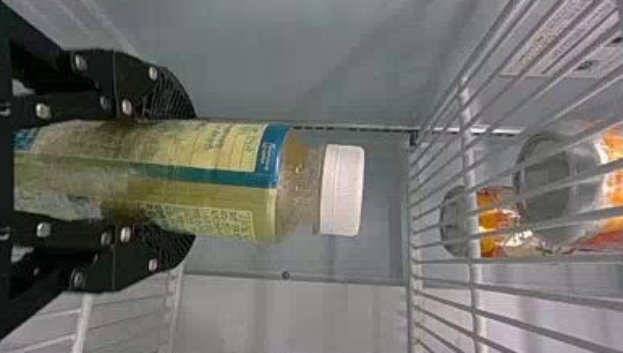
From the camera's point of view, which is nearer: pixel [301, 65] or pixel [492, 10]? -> pixel [492, 10]
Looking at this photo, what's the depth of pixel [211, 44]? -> about 29.1 cm
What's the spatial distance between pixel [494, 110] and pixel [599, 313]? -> about 25.9 cm
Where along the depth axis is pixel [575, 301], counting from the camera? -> about 15.0 cm
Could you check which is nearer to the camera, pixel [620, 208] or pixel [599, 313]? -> pixel [620, 208]
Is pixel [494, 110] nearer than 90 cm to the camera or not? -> yes
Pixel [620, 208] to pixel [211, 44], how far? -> about 28.3 cm
